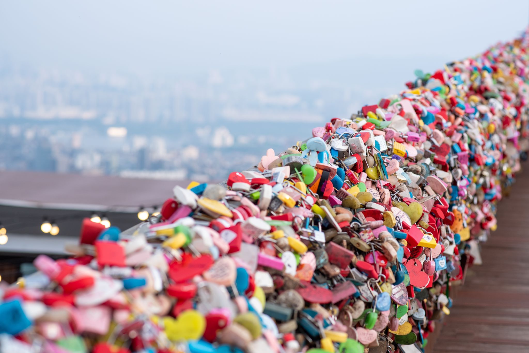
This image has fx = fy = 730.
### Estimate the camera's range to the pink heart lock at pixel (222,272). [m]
0.81 meters.

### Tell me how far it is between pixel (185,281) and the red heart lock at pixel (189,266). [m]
0.03 meters.

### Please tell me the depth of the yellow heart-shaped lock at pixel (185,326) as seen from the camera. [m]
0.73 meters.

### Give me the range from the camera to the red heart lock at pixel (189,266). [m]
0.81 meters.

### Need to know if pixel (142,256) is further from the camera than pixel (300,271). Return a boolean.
False

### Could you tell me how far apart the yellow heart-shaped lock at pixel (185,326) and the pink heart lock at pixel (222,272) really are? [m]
0.10 meters.

